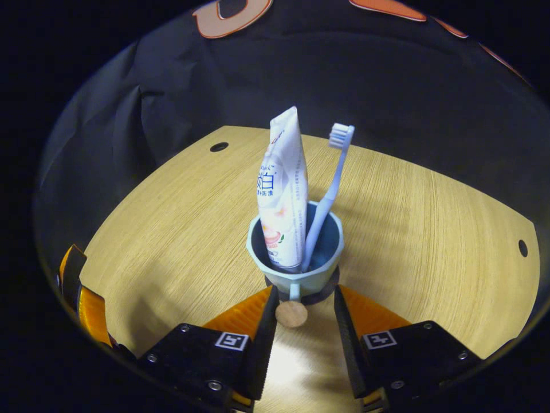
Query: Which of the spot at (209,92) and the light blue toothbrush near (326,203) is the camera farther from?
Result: spot at (209,92)
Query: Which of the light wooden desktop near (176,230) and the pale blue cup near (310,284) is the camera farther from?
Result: light wooden desktop
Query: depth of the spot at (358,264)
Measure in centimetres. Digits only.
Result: 19.6
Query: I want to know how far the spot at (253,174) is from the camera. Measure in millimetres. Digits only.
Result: 357
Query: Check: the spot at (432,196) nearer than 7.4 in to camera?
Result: no
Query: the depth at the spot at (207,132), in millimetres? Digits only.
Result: 647
